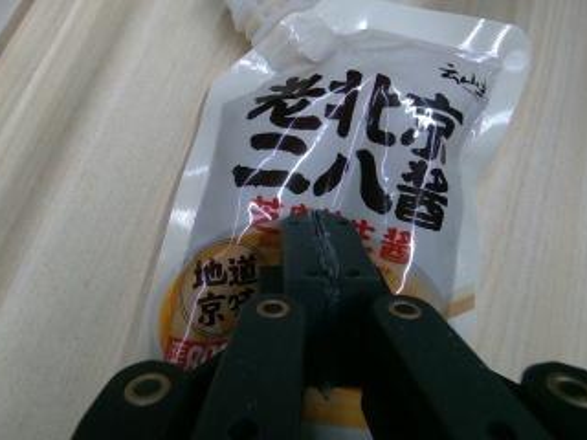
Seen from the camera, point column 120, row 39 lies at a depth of 4.8 inches.
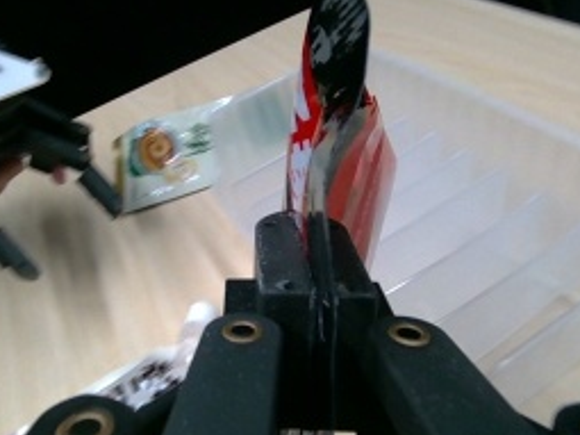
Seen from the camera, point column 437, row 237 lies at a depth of 12.8 inches.
